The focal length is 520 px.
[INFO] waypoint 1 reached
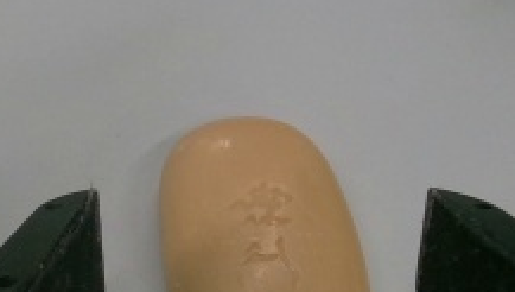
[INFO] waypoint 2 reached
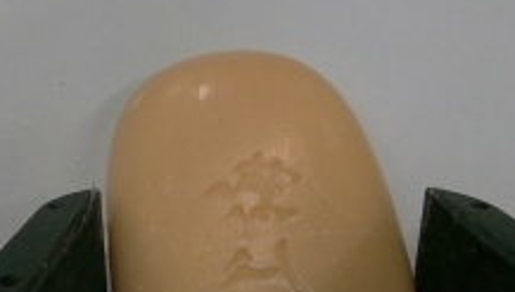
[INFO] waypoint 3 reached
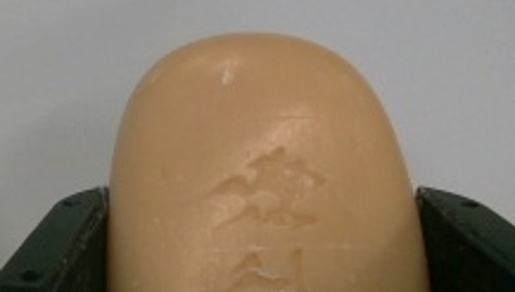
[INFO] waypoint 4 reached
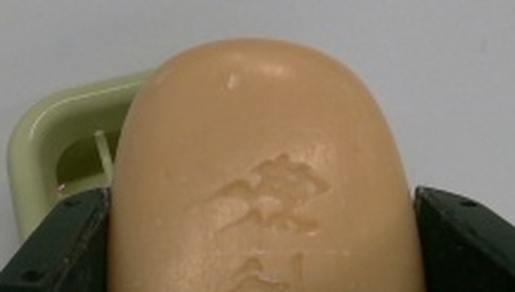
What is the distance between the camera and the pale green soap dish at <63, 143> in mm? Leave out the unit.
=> 142
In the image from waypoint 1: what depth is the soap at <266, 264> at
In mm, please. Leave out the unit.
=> 137
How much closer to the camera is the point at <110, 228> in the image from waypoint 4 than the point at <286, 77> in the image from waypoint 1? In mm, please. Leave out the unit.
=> 119
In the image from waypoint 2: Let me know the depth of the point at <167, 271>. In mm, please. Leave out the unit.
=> 80
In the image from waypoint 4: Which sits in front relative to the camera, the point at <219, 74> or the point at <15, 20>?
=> point at <219, 74>
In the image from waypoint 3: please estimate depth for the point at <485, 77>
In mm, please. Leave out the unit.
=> 212
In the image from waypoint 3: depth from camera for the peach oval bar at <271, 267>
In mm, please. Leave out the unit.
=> 78
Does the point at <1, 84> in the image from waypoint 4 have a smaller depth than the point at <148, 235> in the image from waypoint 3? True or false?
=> False.
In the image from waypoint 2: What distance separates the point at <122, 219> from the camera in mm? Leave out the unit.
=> 87
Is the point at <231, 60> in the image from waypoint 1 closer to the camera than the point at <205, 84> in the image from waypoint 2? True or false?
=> False.
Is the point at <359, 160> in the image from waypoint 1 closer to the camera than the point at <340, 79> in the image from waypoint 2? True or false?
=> False.
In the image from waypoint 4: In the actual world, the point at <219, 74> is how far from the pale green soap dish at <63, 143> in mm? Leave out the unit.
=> 68
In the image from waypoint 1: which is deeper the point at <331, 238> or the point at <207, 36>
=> point at <207, 36>
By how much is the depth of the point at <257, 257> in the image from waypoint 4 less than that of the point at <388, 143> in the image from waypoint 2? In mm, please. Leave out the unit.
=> 57
